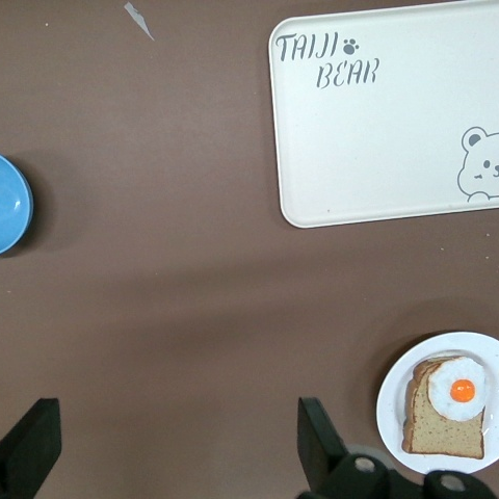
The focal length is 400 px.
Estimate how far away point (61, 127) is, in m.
0.527
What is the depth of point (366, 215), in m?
0.555
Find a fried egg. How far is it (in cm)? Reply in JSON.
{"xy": [457, 390], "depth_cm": 56.2}
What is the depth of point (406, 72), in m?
0.525
